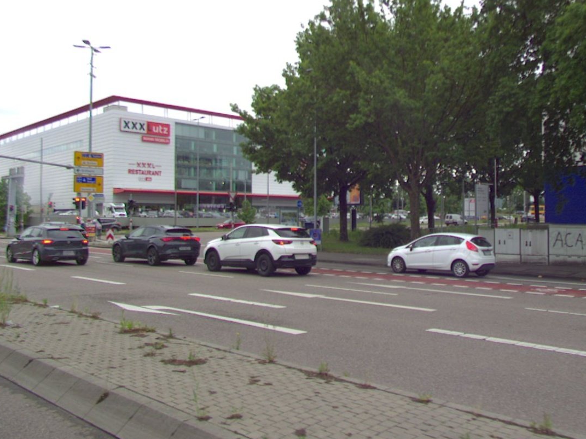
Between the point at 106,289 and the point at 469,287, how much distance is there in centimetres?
912

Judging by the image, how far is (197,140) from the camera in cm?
6130

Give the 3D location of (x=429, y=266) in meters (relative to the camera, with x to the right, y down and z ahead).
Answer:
(4.62, 1.56, 18.13)

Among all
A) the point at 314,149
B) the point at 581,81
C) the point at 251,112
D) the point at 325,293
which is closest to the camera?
the point at 325,293

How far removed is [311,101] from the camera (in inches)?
1071

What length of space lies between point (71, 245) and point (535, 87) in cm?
1784

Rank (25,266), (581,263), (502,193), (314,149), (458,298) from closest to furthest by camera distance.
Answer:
(458,298) → (581,263) → (25,266) → (314,149) → (502,193)

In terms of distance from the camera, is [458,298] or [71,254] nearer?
[458,298]

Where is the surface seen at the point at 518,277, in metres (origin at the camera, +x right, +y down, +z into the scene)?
(7.95, 1.99, 18.50)

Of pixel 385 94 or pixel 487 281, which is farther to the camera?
pixel 385 94

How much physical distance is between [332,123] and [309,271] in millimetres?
10243

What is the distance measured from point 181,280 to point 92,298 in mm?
4800

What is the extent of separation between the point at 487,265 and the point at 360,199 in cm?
3396

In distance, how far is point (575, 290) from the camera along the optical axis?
13.7 metres

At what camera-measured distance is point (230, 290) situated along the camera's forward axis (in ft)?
42.9

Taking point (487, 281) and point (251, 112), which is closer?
point (487, 281)

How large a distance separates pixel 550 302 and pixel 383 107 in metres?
13.1

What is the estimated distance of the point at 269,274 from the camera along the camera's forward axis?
55.0ft

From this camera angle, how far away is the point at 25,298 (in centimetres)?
1139

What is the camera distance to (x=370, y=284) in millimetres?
15125

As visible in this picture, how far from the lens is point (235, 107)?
121 ft

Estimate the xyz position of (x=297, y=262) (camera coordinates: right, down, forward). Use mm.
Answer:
(162, 1254, 16631)

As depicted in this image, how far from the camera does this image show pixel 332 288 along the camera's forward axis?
13820 millimetres
